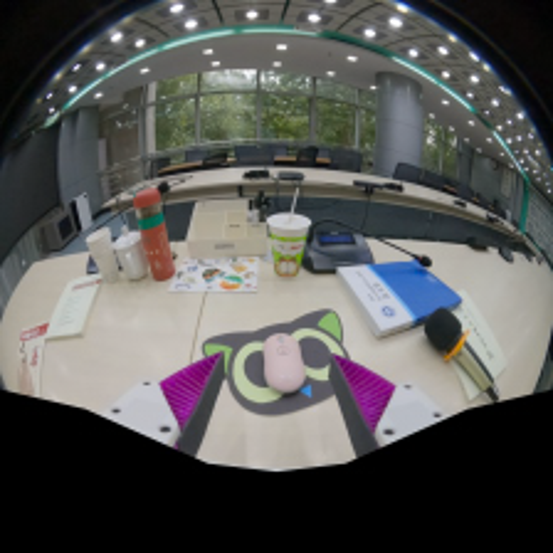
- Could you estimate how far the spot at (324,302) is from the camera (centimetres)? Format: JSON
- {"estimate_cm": 43.6}
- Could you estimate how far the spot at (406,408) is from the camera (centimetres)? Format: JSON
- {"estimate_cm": 7.3}
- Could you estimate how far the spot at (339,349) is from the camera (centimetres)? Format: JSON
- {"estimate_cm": 33.7}
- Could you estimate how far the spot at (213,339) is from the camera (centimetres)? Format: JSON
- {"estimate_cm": 34.9}
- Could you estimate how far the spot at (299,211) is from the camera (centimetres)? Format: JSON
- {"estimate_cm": 185.9}
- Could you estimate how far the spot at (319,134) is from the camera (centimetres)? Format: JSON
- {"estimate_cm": 457.3}
